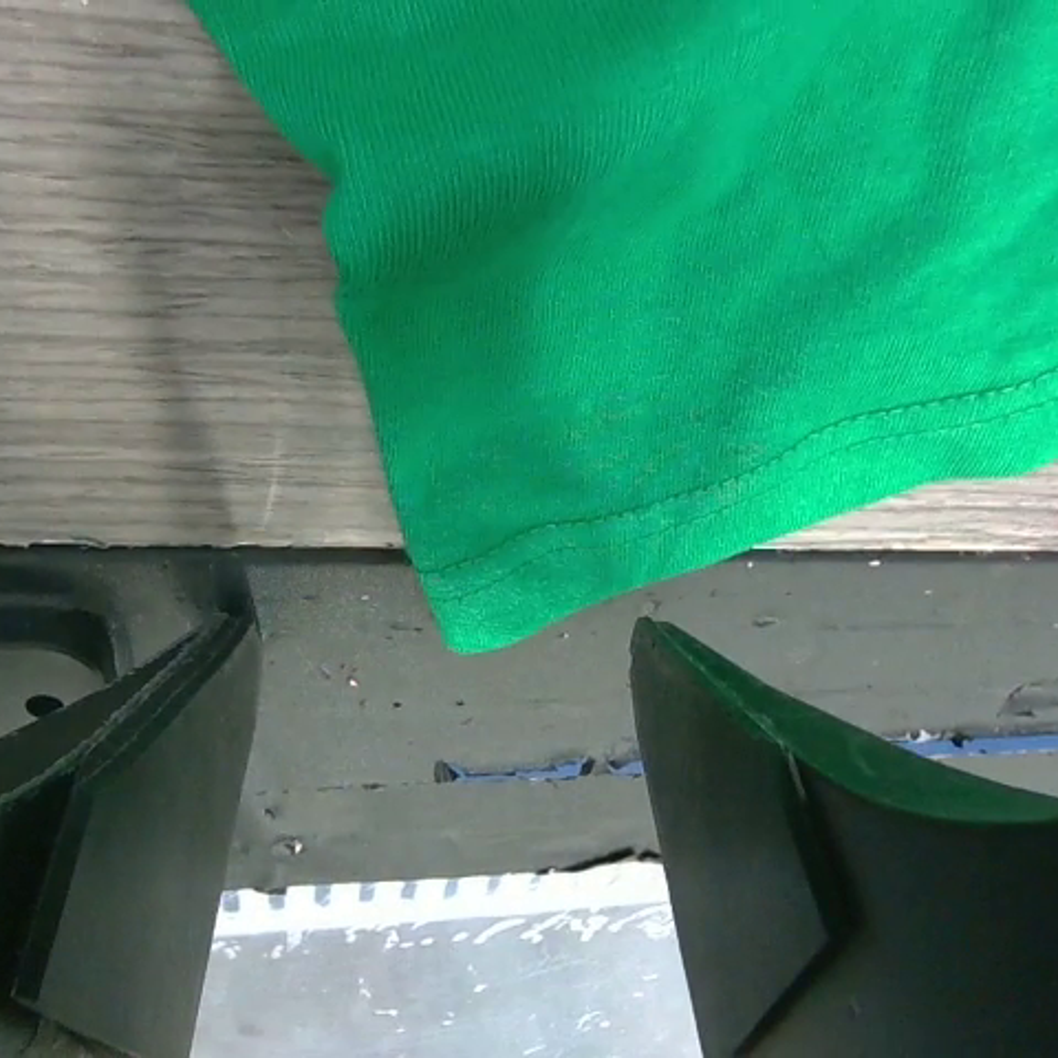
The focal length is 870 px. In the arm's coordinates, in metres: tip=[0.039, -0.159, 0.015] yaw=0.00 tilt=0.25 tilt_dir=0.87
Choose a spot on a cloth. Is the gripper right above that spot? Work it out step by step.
Cloth: pixel (710, 276)
Where the gripper would land: (439, 630)
Offset right in the picture ~ 0.037 m
Offset up in the picture ~ 0.062 m
Picture right, in the arm's axes = (cos(yaw), sin(yaw)) = (cos(0.00), sin(0.00)) = (1.000, 0.000)
Picture up, in the arm's axes = (-sin(yaw), cos(yaw)) = (0.000, 1.000)
Move = offset right * picture right + offset up * picture up = 0.037 * (1.000, 0.000) + 0.062 * (0.000, 1.000) = (0.037, 0.062) m
Goal = tip + move = (0.039, -0.159) + (0.037, 0.062) = (0.076, -0.097) m
Distance to move = sqrt(0.037**2 + 0.062**2) = 0.072 m
Lined up (within 0.02 m)? 0.072 >= 0.02, so no
